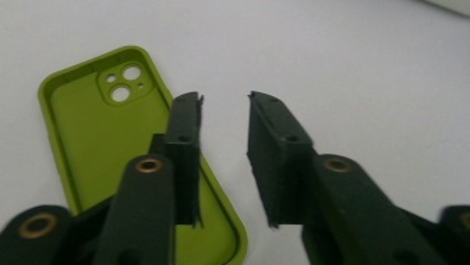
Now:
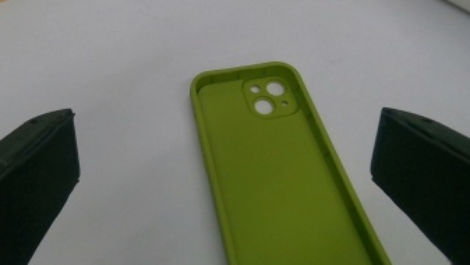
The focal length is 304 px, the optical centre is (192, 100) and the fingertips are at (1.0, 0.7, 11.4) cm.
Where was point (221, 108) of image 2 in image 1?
[75, 106]
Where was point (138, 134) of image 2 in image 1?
out of view
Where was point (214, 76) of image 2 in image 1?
[64, 75]
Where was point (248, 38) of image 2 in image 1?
[104, 27]
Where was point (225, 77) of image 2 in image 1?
[77, 73]
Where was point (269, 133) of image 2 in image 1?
[125, 118]
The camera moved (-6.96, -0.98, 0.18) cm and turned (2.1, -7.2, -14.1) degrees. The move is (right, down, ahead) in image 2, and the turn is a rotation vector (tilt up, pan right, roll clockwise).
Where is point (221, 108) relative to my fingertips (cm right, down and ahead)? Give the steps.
Match in image 1: (75, 106)
Lens distortion: small
Corrected for the turn = (75, 106) rotated by (-2.1, 7.2, 14.1) degrees = (117, 94)
Shift in x = 117 - 221 = -104 px
Pixels from centre = 117 - 192 = -75 px
Depth = (focal length * move right - pixels from centre * move ahead) / shift = (304 * (-6.96) - (-75) * 0.18) / (-104) = (-2115.84 - (-13.5)) / (-104) = -2102.34 / (-104) = 20.2 cm
Right of the camera = (x - centre x) * depth / focal length = (221 - 192) * 20.2 / 304 = 1.9 cm
Down from the camera = (y - centre y) * depth / focal length = (108 - 100) * 20.2 / 304 = 0.5 cm
Offset = (right, down, depth) - fingertips = (1.9, 0.5, 20.2) - (1.0, 0.7, 11.4) = (0.9, -0.2, 8.8) cm
Is that point where the fingertips would close? no
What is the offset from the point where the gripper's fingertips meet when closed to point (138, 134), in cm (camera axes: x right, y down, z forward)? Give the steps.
Match in image 1: out of view, so can't triangulate
Estimated depth ~ 19.6 cm
Right of the camera = (x - centre x) * depth / focal length = (138 - 192) * 19.6 / 304 = -3.5 cm
Down from the camera = (y - centre y) * depth / focal length = (134 - 100) * 19.6 / 304 = 2.2 cm
Offset = (right, down, depth) - fingertips = (-3.5, 2.2, 19.6) - (1.0, 0.7, 11.4) = (-4.5, 1.5, 8.2) cm
Is that point where the fingertips would close? no
